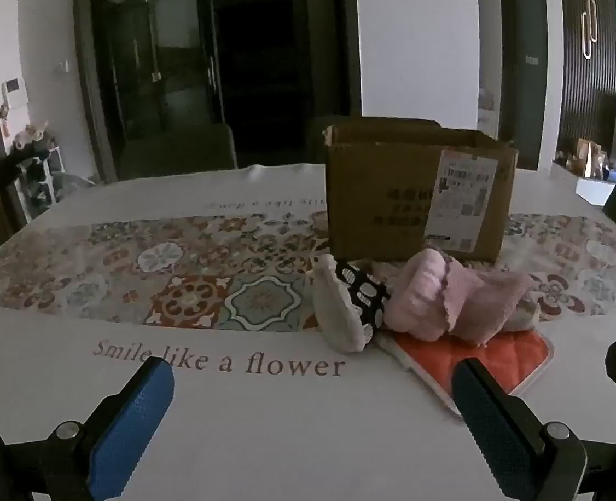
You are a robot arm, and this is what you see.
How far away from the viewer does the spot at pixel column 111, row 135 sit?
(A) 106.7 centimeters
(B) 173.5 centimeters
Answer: (B) 173.5 centimeters
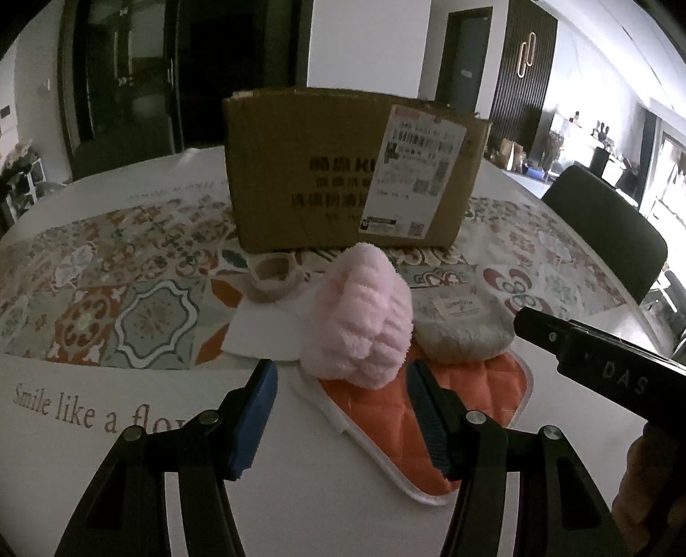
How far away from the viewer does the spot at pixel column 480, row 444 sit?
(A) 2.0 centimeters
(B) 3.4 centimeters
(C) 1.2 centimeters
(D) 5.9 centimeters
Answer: (D) 5.9 centimeters
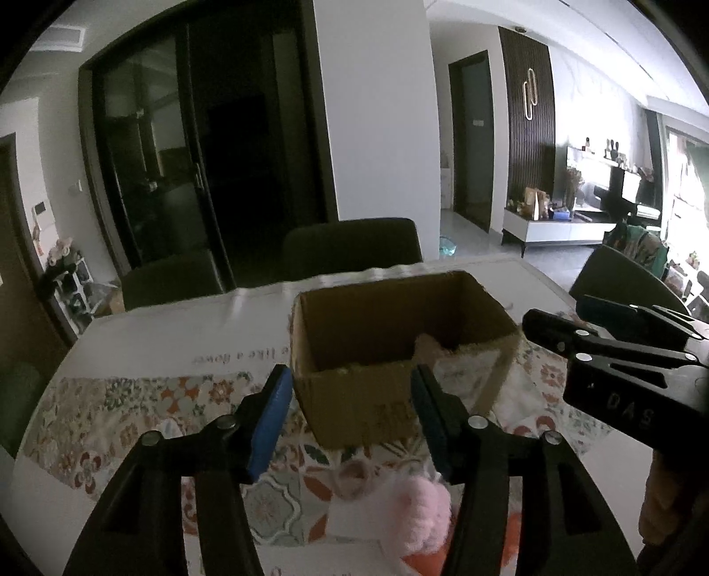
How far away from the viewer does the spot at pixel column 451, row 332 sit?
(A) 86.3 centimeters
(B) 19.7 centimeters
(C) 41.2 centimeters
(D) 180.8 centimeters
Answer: (C) 41.2 centimeters
